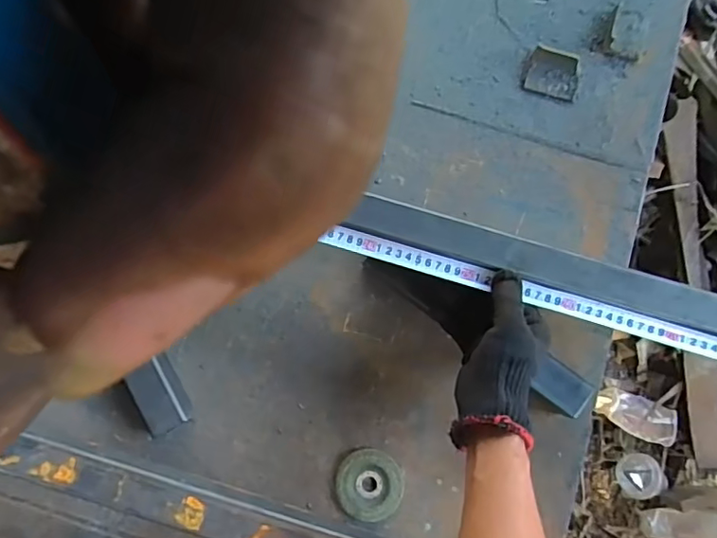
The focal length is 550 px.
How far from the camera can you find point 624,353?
1.269 m

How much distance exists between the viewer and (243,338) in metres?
0.610

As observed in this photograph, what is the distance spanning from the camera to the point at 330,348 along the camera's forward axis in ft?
1.987

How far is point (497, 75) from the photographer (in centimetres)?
64.3

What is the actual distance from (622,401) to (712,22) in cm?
91.2

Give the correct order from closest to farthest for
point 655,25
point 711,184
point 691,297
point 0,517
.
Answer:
1. point 691,297
2. point 0,517
3. point 655,25
4. point 711,184

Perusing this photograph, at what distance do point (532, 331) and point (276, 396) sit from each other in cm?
28.2

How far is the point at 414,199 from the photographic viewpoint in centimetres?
62.5

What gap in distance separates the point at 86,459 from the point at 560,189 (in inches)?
21.80

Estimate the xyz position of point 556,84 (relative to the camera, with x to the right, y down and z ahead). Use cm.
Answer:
(22.9, -21.3, 63.5)

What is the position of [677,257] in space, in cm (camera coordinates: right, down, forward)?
(69.7, -2.6, 119.6)

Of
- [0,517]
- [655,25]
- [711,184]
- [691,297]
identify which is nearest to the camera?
[691,297]

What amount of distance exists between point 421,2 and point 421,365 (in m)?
0.434

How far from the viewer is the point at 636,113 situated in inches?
24.70

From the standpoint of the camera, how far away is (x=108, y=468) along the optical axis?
0.497 metres

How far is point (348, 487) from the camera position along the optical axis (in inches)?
22.77

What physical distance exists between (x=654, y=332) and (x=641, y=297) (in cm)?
3.7

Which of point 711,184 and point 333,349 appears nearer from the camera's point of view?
point 333,349

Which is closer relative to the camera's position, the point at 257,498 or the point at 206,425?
the point at 257,498

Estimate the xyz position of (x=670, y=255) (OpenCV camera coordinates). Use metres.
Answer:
(0.687, -0.030, 1.208)

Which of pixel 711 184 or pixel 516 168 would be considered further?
pixel 711 184

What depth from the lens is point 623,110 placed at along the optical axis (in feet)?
2.070

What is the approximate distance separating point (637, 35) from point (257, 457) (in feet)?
2.112
